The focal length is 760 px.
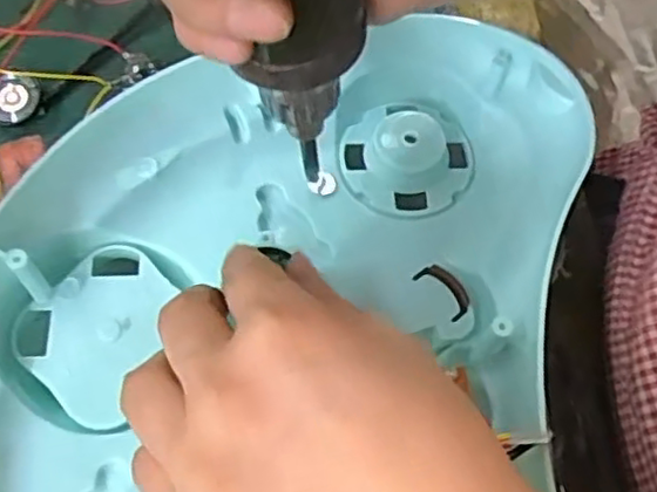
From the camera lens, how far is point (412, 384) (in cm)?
18.1

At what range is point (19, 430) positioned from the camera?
247 millimetres

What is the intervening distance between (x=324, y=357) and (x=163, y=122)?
0.464 ft

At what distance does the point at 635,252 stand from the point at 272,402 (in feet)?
0.581

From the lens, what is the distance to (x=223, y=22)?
0.601 ft

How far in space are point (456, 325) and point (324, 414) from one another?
0.352 ft

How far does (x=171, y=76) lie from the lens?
27.8 cm

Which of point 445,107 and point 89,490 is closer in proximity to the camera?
point 89,490

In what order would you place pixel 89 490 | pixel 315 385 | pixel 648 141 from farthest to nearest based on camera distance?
1. pixel 648 141
2. pixel 89 490
3. pixel 315 385

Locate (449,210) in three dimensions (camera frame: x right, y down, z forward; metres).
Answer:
(0.047, -0.014, 0.296)

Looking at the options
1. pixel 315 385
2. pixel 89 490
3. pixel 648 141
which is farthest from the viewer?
pixel 648 141

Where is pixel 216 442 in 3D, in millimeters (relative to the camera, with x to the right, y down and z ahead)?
(-26, 46, 179)

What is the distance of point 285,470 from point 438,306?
0.377 ft

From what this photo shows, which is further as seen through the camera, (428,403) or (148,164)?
(148,164)

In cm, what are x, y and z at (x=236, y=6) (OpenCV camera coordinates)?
(-2.1, -5.6, 17.7)

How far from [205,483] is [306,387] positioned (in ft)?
0.111

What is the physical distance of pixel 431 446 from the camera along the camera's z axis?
17.4cm

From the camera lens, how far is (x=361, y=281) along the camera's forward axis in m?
0.278

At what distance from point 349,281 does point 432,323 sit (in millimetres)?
34

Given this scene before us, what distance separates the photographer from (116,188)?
28.0 cm

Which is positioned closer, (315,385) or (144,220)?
(315,385)

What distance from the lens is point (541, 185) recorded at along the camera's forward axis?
283 millimetres

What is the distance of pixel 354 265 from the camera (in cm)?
28.0
